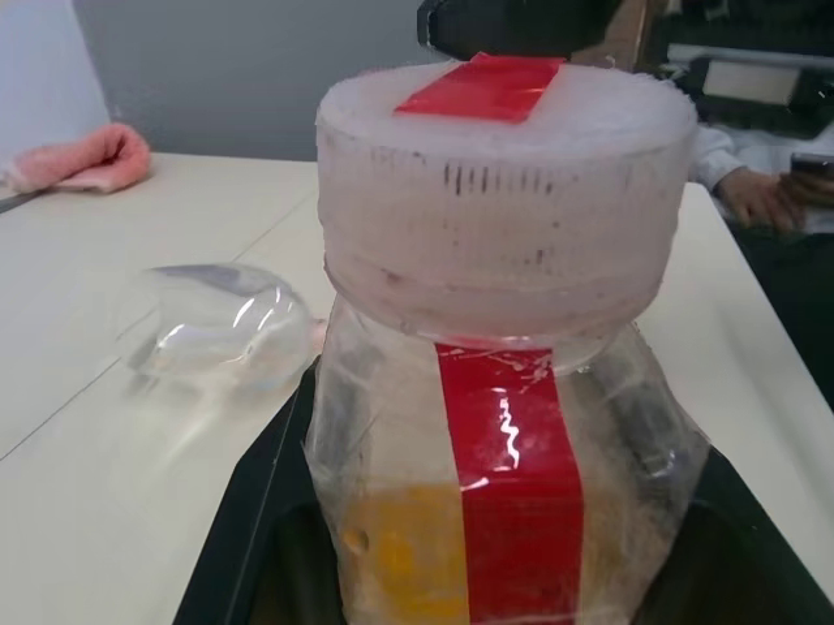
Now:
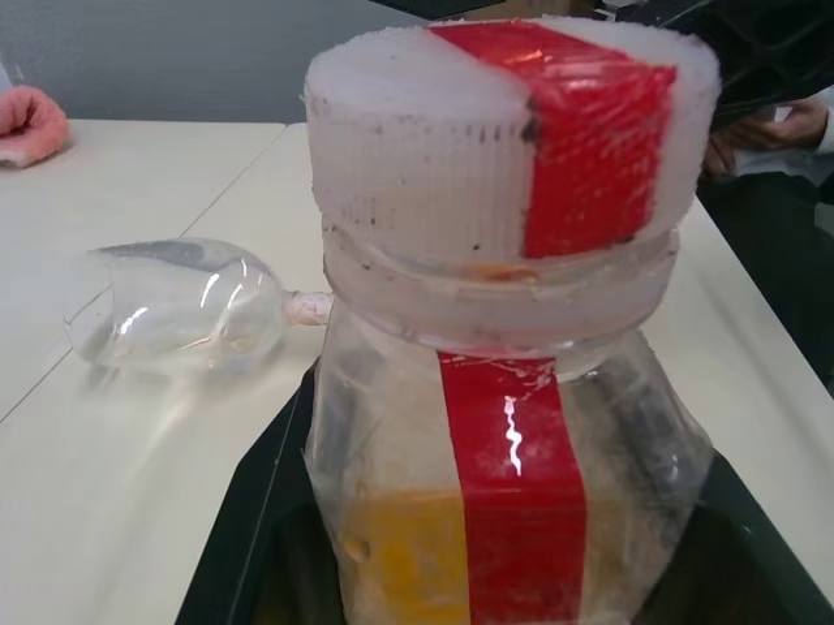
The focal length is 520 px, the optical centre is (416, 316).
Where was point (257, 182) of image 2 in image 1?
[308, 217]
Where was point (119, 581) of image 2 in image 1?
[127, 572]
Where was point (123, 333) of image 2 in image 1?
[163, 347]
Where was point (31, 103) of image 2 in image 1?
[122, 138]
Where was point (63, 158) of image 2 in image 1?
[142, 186]
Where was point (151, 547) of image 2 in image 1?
[161, 544]
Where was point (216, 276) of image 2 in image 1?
[252, 301]
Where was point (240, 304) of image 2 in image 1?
[270, 328]
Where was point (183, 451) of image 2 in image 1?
[202, 459]
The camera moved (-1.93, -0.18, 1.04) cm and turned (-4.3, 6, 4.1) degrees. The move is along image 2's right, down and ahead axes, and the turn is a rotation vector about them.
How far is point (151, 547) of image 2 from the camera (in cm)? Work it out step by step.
In image 1: (161, 544)
Lens distortion: small
Corrected for the turn = (161, 544) rotated by (4.3, -6, -4.1) degrees = (116, 530)
Shift in x = 116 - 151 = -35 px
Pixels from centre = 116 - 416 = -300 px
Depth = (focal length × move right - pixels from centre × move ahead) / shift = (520 × (-1.93) - (-300) × 1.04) / (-35) = (-1003.6 - (-312)) / (-35) = -691.6 / (-35) = 19.8 cm
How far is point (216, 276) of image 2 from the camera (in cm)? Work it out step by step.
In image 1: (252, 301)
Lens distortion: small
Corrected for the turn = (252, 301) rotated by (4.3, -6, -4.1) degrees = (187, 275)
Shift in x = 187 - 216 = -29 px
Pixels from centre = 187 - 416 = -229 px
Depth = (focal length × move right - pixels from centre × move ahead) / shift = (520 × (-1.93) - (-229) × 1.04) / (-29) = (-1003.6 - (-238.16)) / (-29) = -765.44 / (-29) = 26.4 cm
